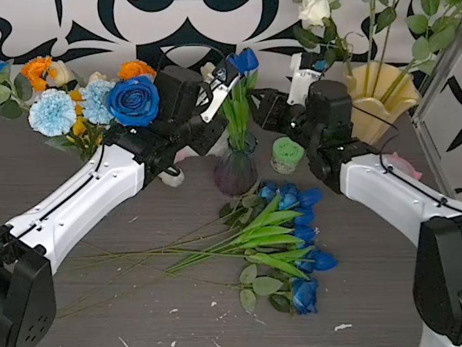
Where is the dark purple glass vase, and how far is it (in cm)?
(236, 172), 103.3 cm
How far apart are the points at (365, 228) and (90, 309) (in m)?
0.60
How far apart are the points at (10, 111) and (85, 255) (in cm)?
35.6
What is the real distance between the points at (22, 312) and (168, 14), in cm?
76.1
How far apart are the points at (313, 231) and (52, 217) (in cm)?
58.4
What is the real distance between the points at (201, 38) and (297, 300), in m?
0.60
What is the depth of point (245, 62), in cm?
91.9
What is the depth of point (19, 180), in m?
1.10
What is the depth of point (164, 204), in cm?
106.7
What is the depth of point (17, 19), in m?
1.07
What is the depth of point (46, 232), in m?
0.52
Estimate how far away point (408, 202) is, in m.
0.59
